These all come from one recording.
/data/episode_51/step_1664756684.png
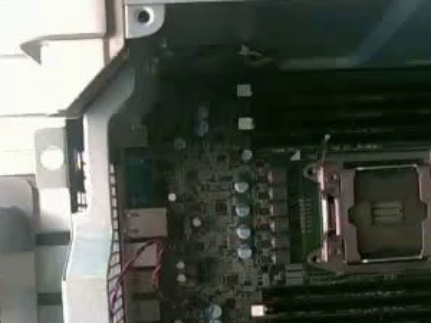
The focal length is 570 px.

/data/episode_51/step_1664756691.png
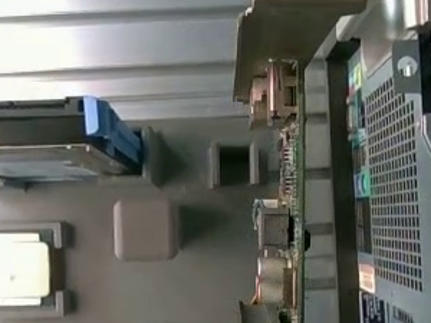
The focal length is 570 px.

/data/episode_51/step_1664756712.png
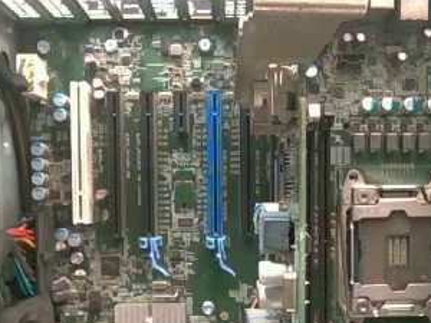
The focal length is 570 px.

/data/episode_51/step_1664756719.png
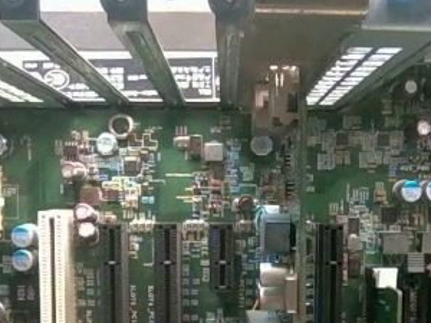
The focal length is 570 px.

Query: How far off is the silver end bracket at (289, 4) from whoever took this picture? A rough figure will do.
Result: 102 millimeters.
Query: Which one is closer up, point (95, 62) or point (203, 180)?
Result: Point (95, 62).
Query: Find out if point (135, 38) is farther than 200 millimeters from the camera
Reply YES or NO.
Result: NO.
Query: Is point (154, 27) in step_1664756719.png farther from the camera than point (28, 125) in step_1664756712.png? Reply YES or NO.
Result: NO.
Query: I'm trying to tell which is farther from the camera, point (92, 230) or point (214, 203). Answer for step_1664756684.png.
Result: Point (214, 203).
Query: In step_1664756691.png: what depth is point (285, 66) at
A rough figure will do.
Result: 145 millimeters.
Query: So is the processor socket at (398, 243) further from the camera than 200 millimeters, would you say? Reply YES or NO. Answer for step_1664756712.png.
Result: YES.
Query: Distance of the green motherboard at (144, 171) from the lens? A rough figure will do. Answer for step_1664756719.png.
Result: 219 millimeters.
